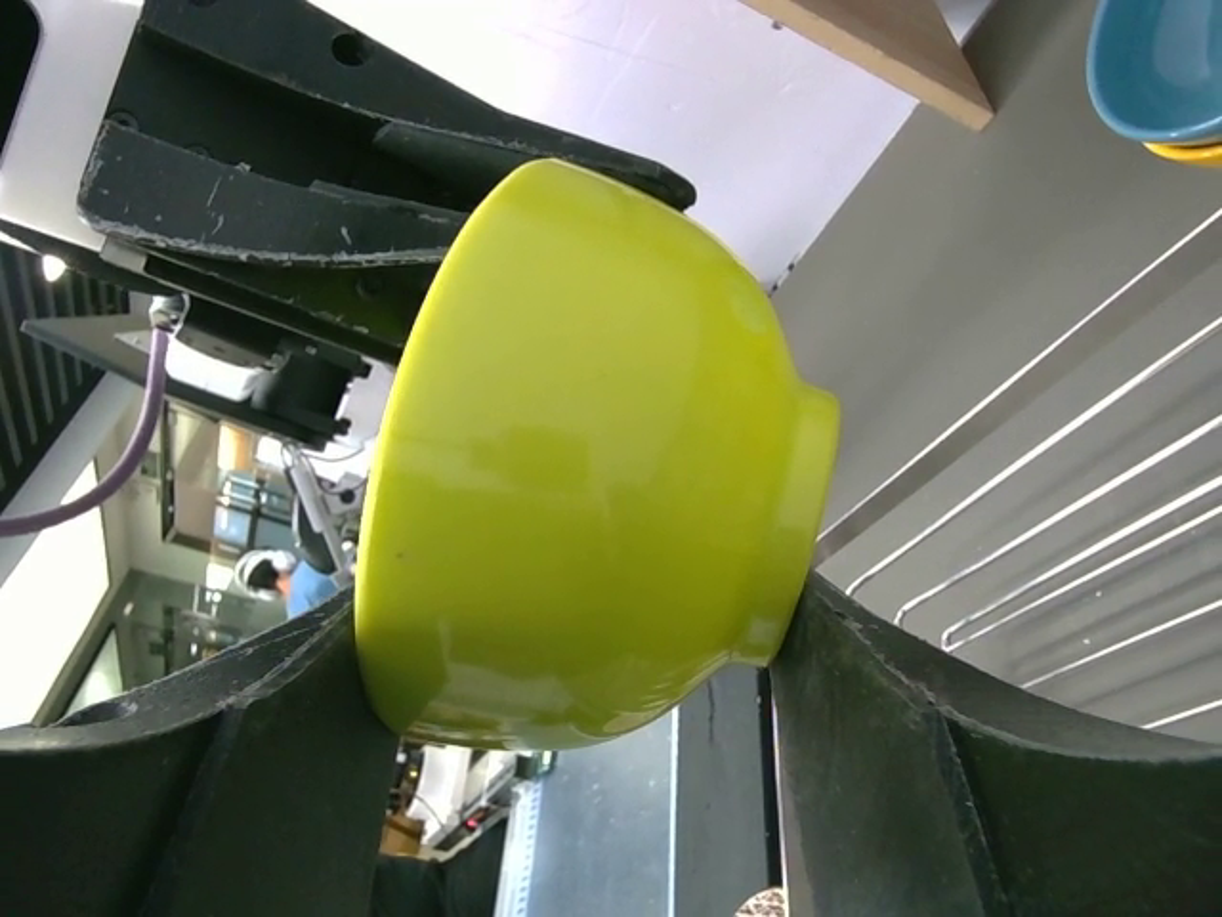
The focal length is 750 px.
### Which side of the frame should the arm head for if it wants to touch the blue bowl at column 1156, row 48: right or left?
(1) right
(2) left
(1)

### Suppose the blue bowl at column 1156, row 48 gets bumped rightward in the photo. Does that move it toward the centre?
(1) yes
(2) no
(2)

